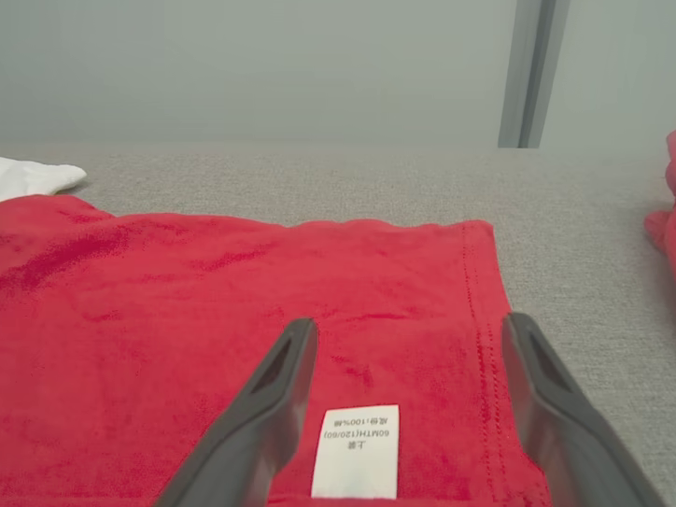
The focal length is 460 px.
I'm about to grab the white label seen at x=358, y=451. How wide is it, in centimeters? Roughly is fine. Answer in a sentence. From the image, the width of the white label seen at x=358, y=451 is estimated at 3 cm.
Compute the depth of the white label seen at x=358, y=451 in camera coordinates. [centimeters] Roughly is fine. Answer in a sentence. The distance from the camera to the white label seen at x=358, y=451 is 15 cm.
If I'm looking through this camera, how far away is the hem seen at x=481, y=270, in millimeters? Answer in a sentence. In camera coordinates, the hem seen at x=481, y=270 has a depth of 229 mm.
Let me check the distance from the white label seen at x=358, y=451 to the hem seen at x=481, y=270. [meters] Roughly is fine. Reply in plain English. Straight-line distance, the white label seen at x=358, y=451 to the hem seen at x=481, y=270: 0.11 m.
